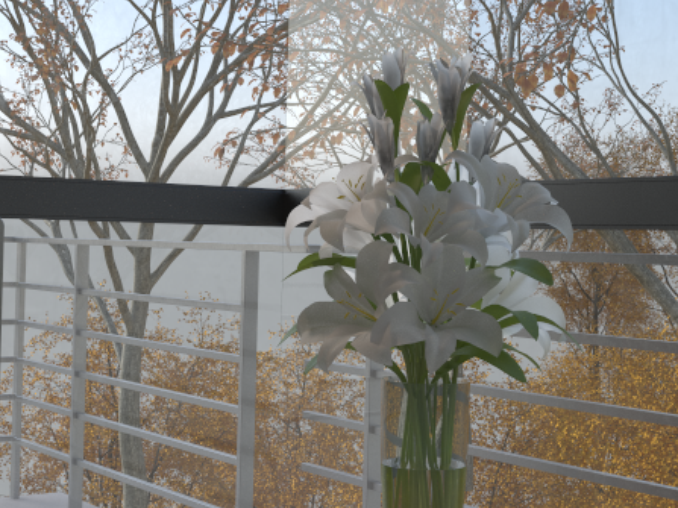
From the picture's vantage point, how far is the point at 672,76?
14.2ft

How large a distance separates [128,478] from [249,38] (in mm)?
3582

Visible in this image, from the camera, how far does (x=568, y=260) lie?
6.63m

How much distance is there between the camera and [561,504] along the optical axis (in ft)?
166

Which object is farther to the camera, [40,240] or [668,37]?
[40,240]

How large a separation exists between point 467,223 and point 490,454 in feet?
16.6

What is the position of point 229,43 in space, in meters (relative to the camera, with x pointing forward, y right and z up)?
(14.75, -1.20, 2.32)

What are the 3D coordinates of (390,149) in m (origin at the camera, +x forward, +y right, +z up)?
(2.04, 0.08, 0.16)

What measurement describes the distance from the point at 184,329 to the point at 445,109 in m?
3.81

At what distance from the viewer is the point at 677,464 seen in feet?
115

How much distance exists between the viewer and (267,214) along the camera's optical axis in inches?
130

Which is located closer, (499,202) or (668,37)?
(499,202)

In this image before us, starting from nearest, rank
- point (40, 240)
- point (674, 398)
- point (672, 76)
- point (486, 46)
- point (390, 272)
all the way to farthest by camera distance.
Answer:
point (390, 272) < point (672, 76) < point (486, 46) < point (40, 240) < point (674, 398)

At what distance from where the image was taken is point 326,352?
6.56 ft

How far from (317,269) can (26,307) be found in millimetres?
1220

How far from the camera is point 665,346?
6.05 m

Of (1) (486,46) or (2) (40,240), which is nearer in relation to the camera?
(1) (486,46)

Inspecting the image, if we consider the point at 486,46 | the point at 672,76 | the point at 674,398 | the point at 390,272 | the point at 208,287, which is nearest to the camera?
the point at 390,272

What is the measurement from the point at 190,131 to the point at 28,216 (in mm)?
3018

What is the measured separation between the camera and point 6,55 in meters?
5.42

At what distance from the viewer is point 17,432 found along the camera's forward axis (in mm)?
8687

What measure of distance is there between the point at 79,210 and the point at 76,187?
0.17 feet

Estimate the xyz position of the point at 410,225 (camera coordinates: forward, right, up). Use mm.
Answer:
(2114, 112, 46)
